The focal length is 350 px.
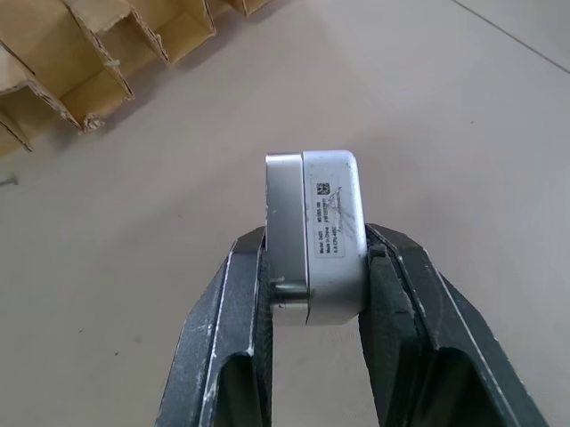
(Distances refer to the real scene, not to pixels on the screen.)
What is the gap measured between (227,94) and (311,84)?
0.04 meters

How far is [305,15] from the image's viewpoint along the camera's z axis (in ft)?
0.56

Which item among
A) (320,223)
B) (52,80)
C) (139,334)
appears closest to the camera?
(320,223)

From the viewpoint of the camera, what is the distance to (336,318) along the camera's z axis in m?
0.08

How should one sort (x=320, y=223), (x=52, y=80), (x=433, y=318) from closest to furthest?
(x=433, y=318) < (x=320, y=223) < (x=52, y=80)

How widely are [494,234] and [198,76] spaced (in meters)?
0.14

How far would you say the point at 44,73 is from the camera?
13.9 cm

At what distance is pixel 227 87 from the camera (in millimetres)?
157

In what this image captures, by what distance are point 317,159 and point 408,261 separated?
1.32 inches

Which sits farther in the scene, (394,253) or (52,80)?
(52,80)

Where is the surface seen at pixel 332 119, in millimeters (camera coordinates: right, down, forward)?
(21, -38, 145)

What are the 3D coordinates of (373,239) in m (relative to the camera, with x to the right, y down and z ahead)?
(0.022, 0.007, 0.084)

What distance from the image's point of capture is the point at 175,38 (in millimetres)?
150

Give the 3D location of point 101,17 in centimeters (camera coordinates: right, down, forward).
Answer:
(-6.8, -7.4, 13.2)

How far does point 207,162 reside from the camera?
0.14 m

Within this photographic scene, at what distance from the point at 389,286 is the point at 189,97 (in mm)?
128

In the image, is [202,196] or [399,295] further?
[202,196]

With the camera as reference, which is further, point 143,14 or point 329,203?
point 143,14

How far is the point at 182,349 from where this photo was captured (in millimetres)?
60

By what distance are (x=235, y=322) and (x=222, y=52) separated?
0.469ft

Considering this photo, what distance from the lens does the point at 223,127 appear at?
148 mm

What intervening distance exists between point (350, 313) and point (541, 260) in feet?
0.25

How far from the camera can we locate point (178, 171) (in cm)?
14.1
